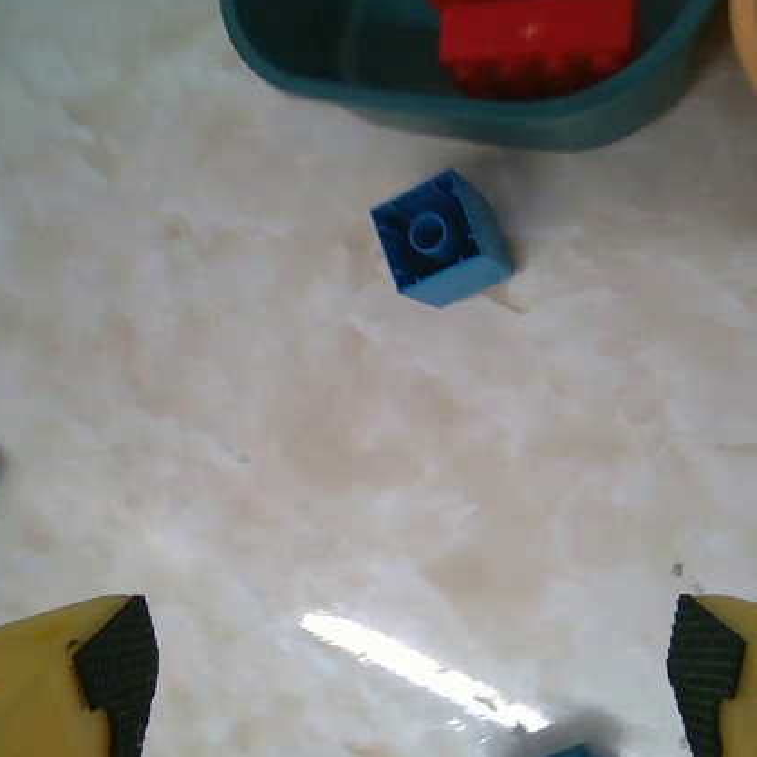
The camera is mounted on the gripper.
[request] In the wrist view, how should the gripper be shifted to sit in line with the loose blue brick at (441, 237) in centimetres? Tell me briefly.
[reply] Shift 1.1 cm right and 0.5 cm up.
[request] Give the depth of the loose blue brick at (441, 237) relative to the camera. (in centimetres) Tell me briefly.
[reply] Roughly 24.4 cm from the viewpoint.
